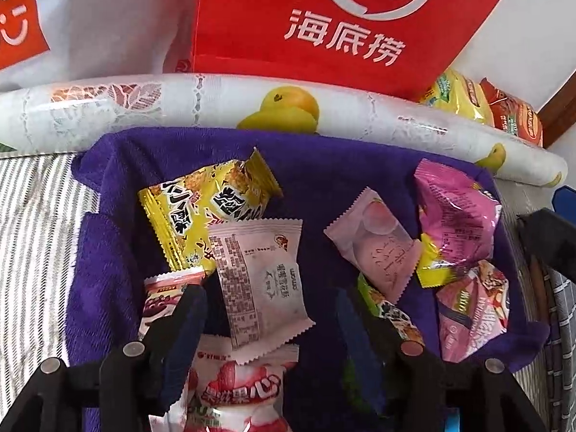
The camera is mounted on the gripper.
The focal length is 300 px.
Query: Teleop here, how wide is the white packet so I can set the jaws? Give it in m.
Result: 0.043 m
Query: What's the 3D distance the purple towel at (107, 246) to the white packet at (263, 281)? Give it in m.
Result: 0.084 m
